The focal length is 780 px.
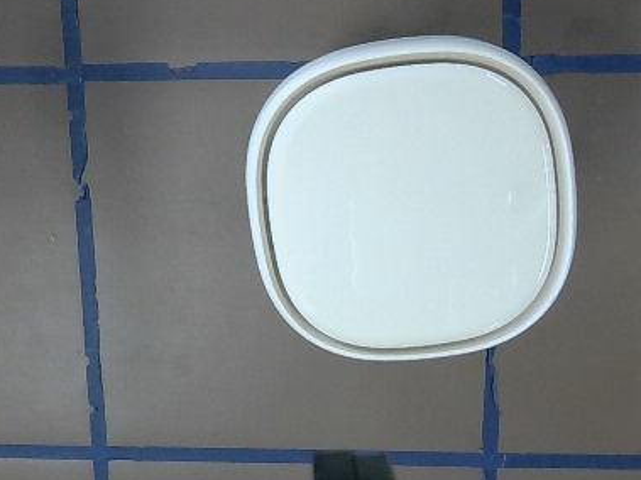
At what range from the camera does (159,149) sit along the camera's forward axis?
1.464ft

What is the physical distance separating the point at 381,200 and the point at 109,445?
28.6 cm

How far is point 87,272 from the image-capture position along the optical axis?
1.536 feet

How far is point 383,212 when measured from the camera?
31.2cm

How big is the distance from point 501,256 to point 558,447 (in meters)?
0.220

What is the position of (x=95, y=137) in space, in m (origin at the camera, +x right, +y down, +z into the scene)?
(-0.130, -0.059, 0.446)

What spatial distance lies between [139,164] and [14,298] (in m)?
0.117

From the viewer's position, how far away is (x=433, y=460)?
49.1cm

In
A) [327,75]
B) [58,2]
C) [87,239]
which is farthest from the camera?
[87,239]

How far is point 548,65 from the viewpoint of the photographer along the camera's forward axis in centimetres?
42.7

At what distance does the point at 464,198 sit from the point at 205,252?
198mm

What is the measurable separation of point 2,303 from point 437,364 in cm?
26.7

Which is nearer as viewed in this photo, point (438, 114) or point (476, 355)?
point (438, 114)

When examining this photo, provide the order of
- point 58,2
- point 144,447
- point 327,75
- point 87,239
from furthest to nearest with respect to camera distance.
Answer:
1. point 144,447
2. point 87,239
3. point 58,2
4. point 327,75

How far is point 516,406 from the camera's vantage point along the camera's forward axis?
48.0 centimetres

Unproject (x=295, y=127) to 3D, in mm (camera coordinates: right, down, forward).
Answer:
(-10, -44, 303)

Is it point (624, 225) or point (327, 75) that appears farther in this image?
point (624, 225)

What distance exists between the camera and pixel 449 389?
479 mm

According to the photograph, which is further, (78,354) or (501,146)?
(78,354)

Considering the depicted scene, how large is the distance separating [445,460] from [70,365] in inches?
9.45

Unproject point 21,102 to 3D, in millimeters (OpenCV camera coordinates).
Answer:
(-172, -79, 442)

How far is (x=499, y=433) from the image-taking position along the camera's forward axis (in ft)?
1.591

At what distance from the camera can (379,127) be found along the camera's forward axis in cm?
30.3
